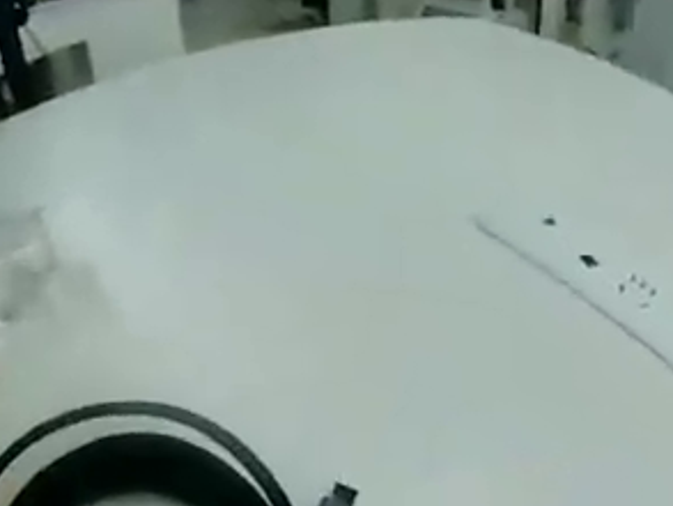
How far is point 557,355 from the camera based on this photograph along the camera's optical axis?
0.175m

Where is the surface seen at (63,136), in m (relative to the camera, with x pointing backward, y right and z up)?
(-0.365, -0.229, 0.111)

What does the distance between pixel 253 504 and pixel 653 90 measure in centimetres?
73.9

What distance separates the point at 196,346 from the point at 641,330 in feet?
0.631

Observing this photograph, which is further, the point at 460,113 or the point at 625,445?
the point at 460,113

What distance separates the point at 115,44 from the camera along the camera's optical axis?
162.9 cm

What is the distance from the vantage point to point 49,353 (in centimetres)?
17.1

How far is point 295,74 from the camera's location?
46.0cm

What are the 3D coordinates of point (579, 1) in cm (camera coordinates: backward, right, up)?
(-402.5, 247.3, 267.1)

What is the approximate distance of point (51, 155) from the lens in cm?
33.7

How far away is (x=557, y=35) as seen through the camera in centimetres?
340.5

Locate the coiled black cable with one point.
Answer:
[104,504]

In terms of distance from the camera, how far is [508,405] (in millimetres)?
156

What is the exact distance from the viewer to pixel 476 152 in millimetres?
317

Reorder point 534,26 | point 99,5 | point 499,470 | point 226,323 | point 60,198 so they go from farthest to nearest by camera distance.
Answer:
point 534,26
point 99,5
point 60,198
point 226,323
point 499,470

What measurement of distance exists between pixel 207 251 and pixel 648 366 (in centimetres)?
20.5

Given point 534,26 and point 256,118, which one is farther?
point 534,26

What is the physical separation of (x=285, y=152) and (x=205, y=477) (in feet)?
0.740
